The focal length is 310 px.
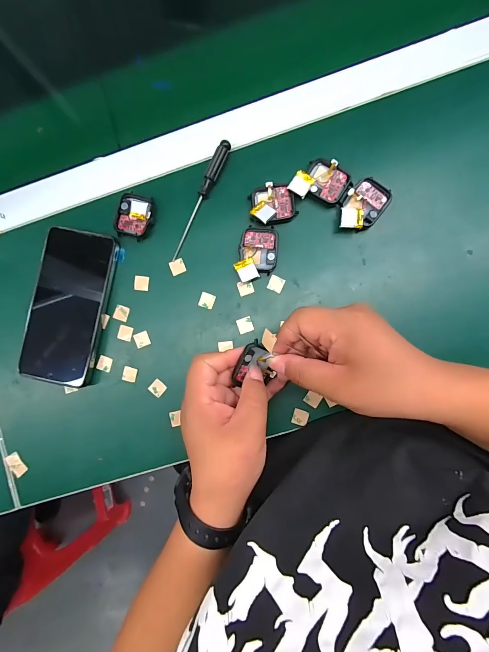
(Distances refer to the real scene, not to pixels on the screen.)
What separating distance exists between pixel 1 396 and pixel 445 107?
22.13 inches

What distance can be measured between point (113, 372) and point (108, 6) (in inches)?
34.04

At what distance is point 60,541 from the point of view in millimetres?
1087

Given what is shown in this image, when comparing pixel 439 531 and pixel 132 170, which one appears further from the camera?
pixel 132 170

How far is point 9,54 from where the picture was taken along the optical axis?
56.5 cm

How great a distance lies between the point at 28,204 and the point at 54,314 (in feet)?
0.490

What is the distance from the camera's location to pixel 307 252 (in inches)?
12.43

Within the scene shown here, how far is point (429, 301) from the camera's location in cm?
30.4

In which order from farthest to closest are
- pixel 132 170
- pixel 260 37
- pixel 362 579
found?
pixel 260 37
pixel 132 170
pixel 362 579

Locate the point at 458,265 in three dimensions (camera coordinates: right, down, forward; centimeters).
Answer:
(21.3, -6.1, 30.3)

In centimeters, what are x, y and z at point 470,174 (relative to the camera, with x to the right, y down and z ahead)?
(23.3, -15.7, 31.5)

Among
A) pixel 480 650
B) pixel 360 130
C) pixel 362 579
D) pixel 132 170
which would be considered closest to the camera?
pixel 480 650

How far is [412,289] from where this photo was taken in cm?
30.6

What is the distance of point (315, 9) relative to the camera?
1.570ft

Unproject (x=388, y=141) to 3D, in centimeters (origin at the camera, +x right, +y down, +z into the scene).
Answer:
(14.8, -19.0, 31.5)

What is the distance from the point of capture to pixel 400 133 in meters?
0.313

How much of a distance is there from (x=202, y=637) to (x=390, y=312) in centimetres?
29.3

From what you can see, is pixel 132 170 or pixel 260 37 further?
pixel 260 37

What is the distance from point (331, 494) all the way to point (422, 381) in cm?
11.4

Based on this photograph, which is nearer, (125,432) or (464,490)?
(464,490)

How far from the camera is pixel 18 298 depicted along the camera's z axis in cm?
35.7

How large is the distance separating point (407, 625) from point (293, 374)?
0.154 m

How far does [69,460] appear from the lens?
33.1 cm
